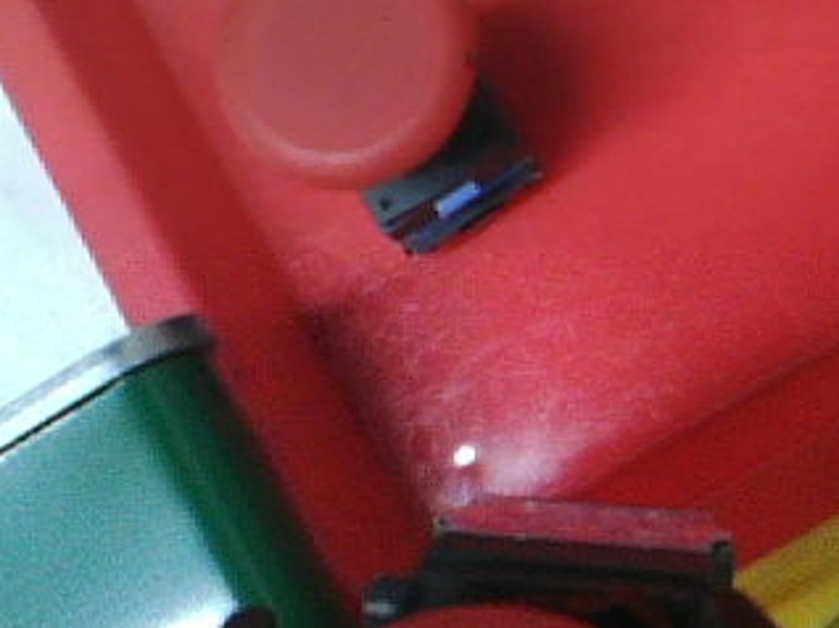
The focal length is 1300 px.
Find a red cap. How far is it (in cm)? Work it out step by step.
Position in the image: (344, 62)
Edge pixels: (229, 2), (465, 103)
Size in pixels = √((465 − 229)² + (103 − 2)²) = 257 px
True size ≈ 3.8 cm
Depth = focal length × true size ÷ size in pixels = 1300 × 3.8 ÷ 257 = 19.2 cm
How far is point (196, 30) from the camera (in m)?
0.27
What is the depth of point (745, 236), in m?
0.25
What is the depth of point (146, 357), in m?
0.20
